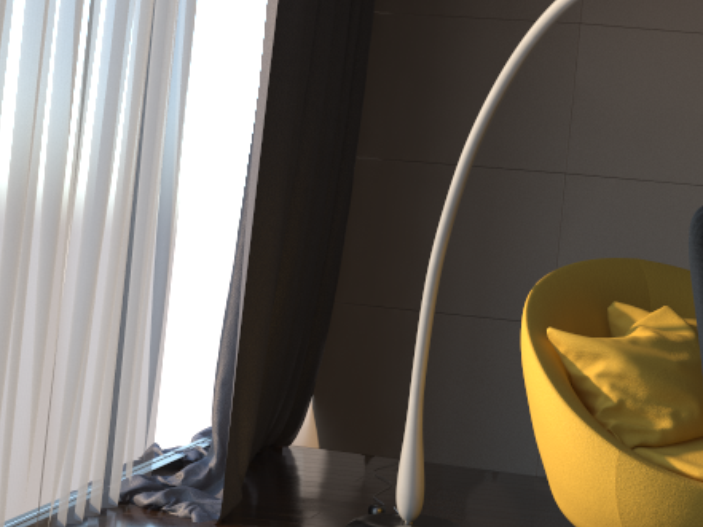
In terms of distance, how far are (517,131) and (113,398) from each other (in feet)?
8.06

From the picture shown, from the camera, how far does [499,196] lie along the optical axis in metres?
6.50

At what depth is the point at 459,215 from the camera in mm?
6571

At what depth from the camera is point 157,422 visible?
5.63 metres

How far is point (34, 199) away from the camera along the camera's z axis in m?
3.94

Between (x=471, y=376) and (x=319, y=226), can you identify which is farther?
(x=471, y=376)

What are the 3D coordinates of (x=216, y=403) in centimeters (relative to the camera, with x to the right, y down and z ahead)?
(-46, 49, 514)

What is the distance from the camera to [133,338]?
4878 mm

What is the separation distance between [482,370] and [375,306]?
2.38 feet

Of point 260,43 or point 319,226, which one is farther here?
point 260,43

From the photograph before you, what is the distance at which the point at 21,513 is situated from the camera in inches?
161

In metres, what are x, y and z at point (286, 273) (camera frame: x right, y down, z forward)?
(-0.25, 0.04, 5.65)

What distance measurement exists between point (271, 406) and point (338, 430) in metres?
1.07

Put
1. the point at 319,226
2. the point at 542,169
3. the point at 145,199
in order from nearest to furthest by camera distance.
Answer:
1. the point at 145,199
2. the point at 319,226
3. the point at 542,169

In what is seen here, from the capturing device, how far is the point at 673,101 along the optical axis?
6.26 m

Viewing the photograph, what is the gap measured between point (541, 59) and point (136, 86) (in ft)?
7.88

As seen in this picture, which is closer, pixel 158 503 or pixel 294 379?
pixel 158 503

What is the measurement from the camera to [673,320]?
4.62 metres

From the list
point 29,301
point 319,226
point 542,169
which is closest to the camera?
point 29,301

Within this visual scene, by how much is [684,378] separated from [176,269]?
7.24 feet

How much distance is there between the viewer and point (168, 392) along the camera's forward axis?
5737 millimetres

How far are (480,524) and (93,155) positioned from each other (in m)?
1.86

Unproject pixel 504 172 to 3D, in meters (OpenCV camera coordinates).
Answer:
(0.70, -0.42, 6.49)
